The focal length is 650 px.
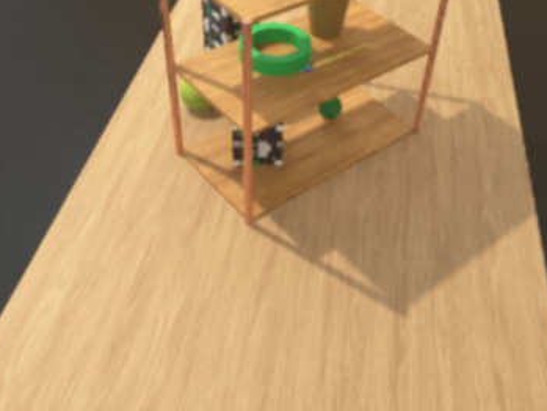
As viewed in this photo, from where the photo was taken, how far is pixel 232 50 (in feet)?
3.190

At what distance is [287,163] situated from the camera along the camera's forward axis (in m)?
1.045

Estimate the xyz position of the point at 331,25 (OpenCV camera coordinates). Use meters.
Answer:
(0.089, -0.276, 0.978)

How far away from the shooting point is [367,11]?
3.495 feet

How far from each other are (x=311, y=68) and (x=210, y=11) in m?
0.222

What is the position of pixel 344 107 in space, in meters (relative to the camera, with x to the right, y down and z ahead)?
(0.127, -0.177, 1.150)

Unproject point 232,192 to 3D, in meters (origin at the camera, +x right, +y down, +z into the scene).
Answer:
(-0.061, -0.022, 0.999)

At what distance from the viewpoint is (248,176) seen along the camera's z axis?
88.9 cm

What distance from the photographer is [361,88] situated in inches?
47.37

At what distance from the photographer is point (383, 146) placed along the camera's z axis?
108.0 cm

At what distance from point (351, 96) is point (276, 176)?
0.255 m

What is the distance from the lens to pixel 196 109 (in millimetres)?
1126

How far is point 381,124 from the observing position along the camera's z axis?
1.119 metres

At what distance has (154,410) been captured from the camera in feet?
2.515

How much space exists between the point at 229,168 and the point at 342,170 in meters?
0.180
